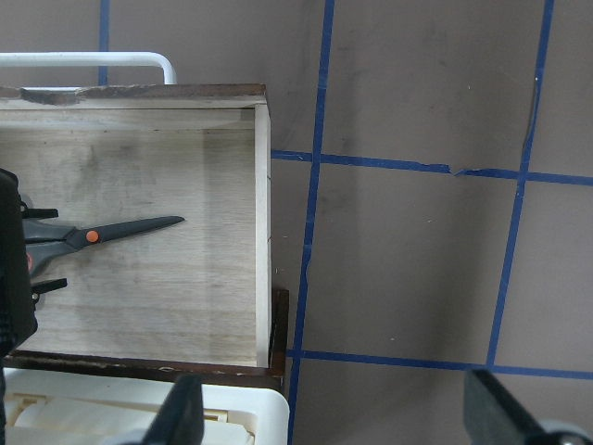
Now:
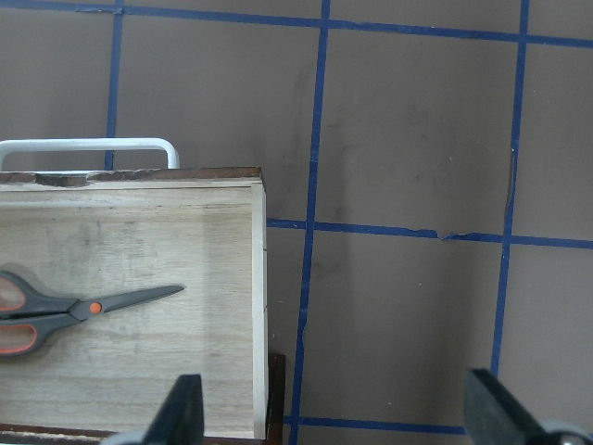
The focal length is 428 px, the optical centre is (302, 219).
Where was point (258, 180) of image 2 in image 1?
[263, 100]
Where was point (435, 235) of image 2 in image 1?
[448, 170]
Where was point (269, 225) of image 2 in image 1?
[273, 156]
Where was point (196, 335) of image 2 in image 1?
[198, 265]
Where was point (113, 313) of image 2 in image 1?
[111, 242]
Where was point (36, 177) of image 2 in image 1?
[21, 92]
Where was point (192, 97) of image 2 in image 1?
[190, 14]
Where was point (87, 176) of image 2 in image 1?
[77, 92]
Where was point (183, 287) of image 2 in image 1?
[184, 218]
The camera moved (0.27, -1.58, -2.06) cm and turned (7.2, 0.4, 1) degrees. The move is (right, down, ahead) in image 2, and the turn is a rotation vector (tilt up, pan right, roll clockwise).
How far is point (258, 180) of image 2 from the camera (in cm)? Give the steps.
Same point in image 1: (263, 100)
Lens distortion: small
With the camera's turn undone = (263, 100) rotated by (-7.2, -0.4, -1) degrees = (259, 157)
Shift in y = 157 − 180 = -23 px
Pixels from centre = 157 − 219 = -62 px
Depth = (focal length × move down − pixels from centre × move ahead) ÷ shift = (428 × (-1.58) − (-62) × (-2.06)) ÷ (-23) = (-676.24 − 127.72) ÷ (-23) = -803.96 ÷ (-23) = 35.0 cm
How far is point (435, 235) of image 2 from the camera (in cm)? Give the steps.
Same point in image 1: (448, 170)
Lens distortion: small
With the camera's turn undone = (448, 170) rotated by (-7.2, -0.4, -1) degrees = (443, 222)
Shift in y = 222 − 235 = -13 px
Pixels from centre = 222 − 219 = 3 px
Depth = (focal length × move down − pixels from centre × move ahead) ÷ shift = (428 × (-1.58) − 3 × (-2.06)) ÷ (-13) = (-676.24 − (-6.18)) ÷ (-13) = -670.06 ÷ (-13) = 51.5 cm
